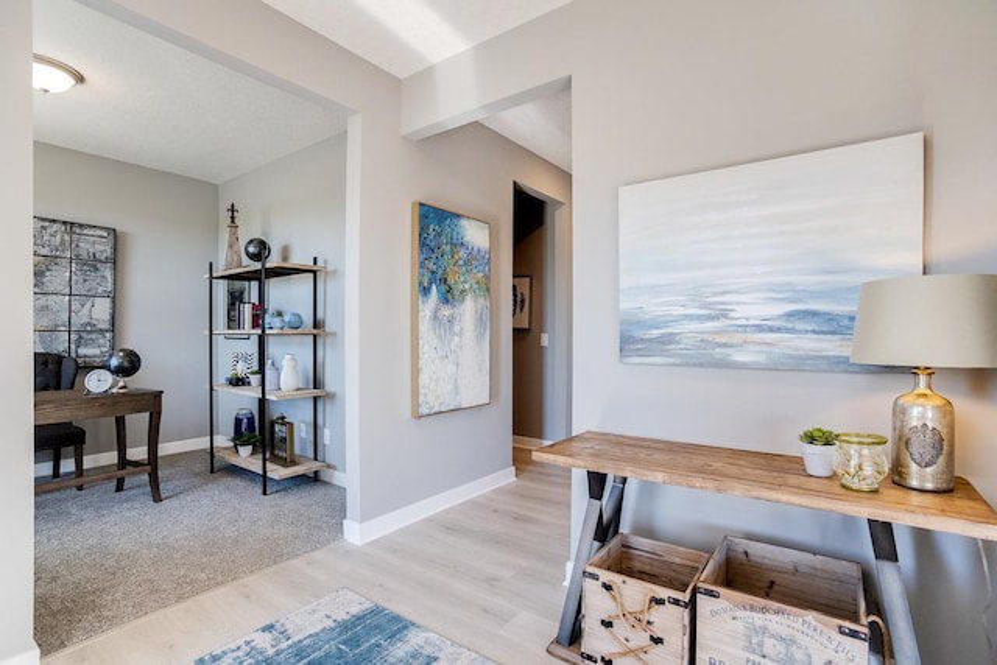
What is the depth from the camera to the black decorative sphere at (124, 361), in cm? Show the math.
Edges: (107, 362), (142, 362)
Real span across the view ~ 22.6 cm
Span in the image = 142 - 107 = 35 px
Focal length ~ 490 px
Distance from the camera = focal length * real span / span in the image = 490 * 22.6 / 35 = 316.4 cm
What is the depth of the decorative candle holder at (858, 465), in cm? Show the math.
Edges: (861, 432), (861, 492)
Real span across the view ~ 15.6 cm
Span in the image = 492 - 432 = 60 px
Distance from the camera = focal length * real span / span in the image = 490 * 15.6 / 60 = 127.4 cm
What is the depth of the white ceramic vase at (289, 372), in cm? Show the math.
Edges: (289, 353), (289, 391)
Real span across the view ~ 26.9 cm
Span in the image = 391 - 353 = 38 px
Distance from the camera = focal length * real span / span in the image = 490 * 26.9 / 38 = 346.9 cm
